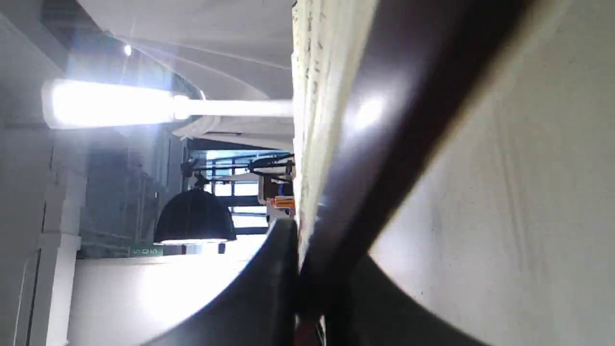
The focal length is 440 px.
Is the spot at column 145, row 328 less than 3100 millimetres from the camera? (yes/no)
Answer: No.
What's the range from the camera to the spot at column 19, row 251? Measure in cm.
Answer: 395.0 centimetres.
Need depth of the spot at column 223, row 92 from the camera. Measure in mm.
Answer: Its depth is about 2574 millimetres.
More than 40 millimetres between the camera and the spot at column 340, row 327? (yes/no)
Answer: Yes.
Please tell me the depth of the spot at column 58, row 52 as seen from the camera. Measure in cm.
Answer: The spot at column 58, row 52 sits about 412.7 centimetres away.
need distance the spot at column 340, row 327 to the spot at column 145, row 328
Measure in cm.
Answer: Roughly 454.0 centimetres.
